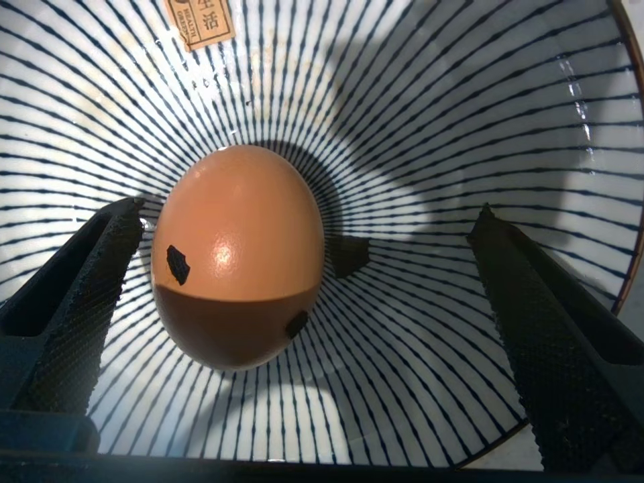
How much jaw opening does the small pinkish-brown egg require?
3.8 centimeters
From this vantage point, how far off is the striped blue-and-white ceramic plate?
11.1 centimeters
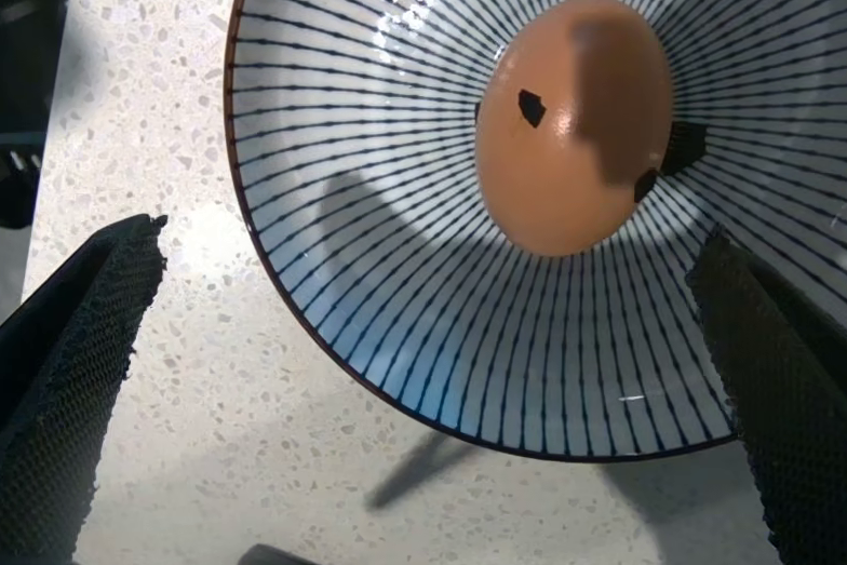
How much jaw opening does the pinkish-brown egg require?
4.1 centimeters
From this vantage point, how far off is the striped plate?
19.2 centimeters
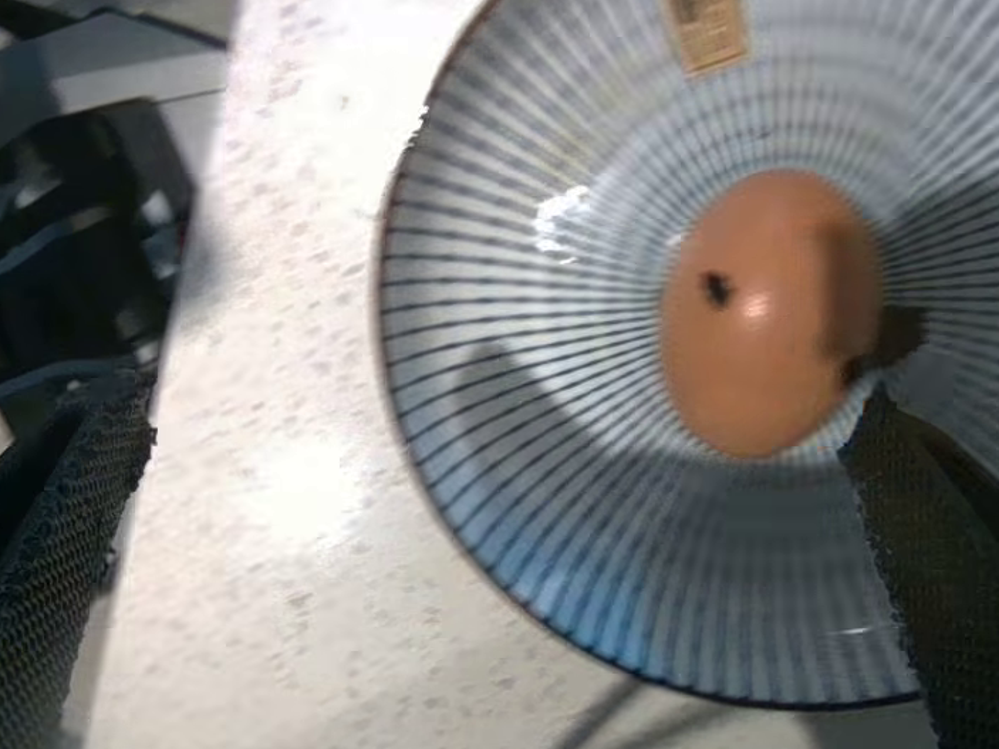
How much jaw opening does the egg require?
4.1 centimeters
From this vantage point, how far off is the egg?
16.9 centimeters
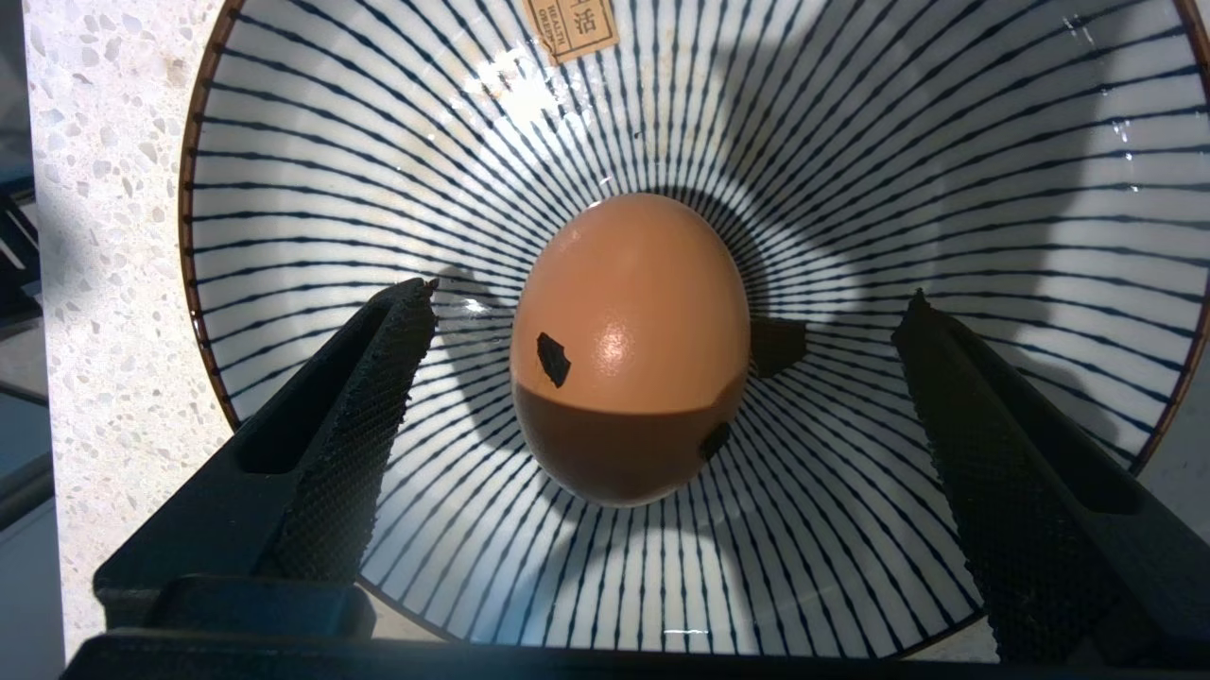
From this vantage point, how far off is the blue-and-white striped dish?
11.3 centimeters
